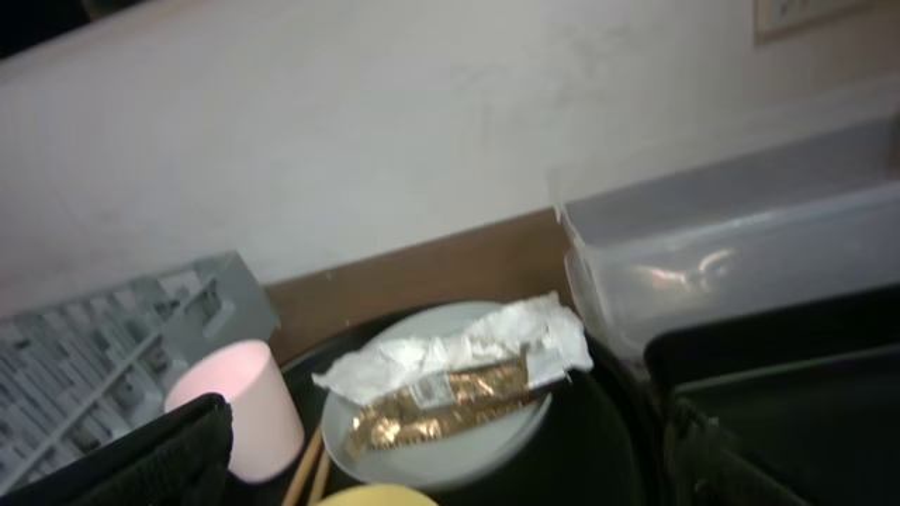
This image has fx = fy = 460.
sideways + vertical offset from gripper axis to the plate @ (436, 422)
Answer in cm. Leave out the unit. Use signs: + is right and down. -0.8, 16.6
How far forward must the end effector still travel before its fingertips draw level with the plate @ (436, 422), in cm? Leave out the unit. 16.5
